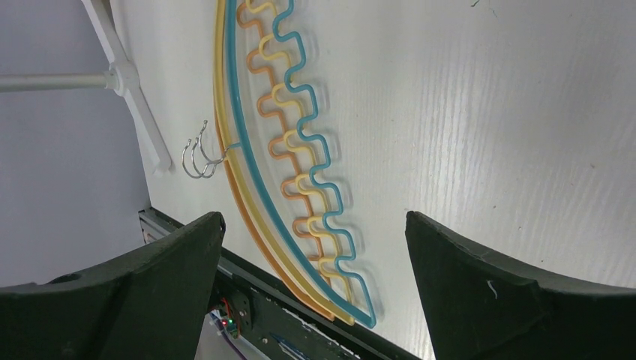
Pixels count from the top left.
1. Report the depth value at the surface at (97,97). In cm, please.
63.2
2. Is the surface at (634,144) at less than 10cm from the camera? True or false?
false
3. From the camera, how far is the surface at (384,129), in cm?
26.9
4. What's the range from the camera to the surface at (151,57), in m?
0.504
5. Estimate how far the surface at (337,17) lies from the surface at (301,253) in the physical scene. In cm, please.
24.0
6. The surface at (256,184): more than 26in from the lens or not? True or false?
false
